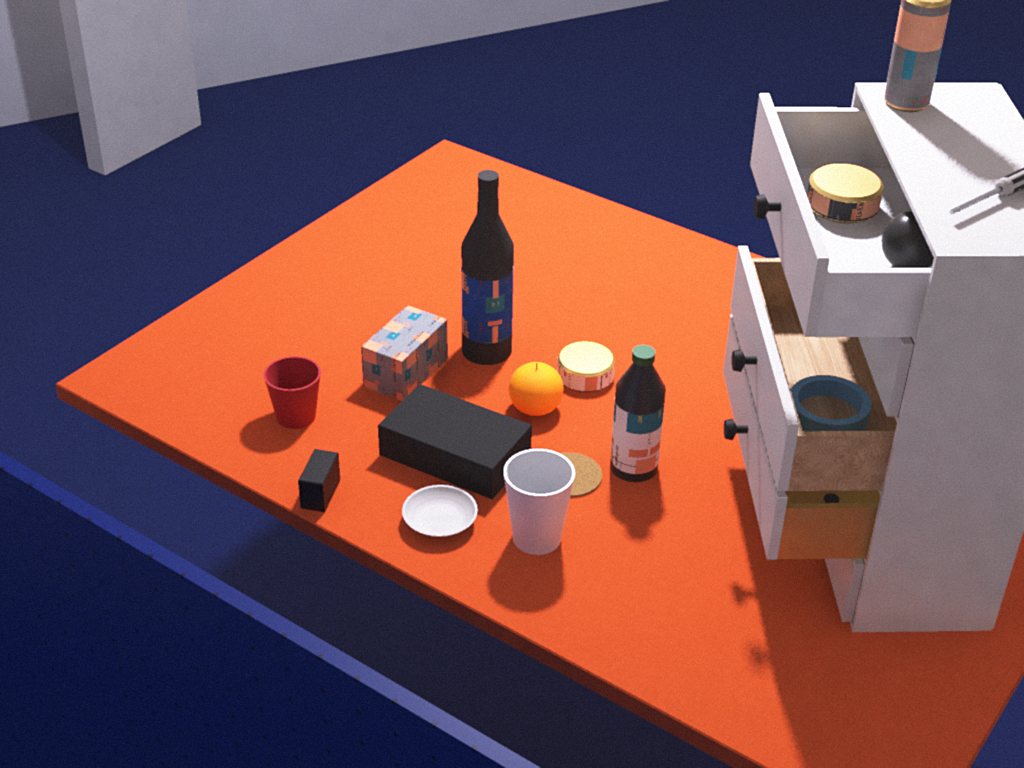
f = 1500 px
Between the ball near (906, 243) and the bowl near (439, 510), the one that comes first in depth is the ball.
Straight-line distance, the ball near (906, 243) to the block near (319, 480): 0.80 m.
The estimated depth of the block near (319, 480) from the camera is 1.94 m.
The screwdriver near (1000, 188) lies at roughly 1.57 m from the camera.
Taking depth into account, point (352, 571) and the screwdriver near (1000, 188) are 1.91 m apart.
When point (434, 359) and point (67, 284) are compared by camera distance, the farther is point (67, 284).
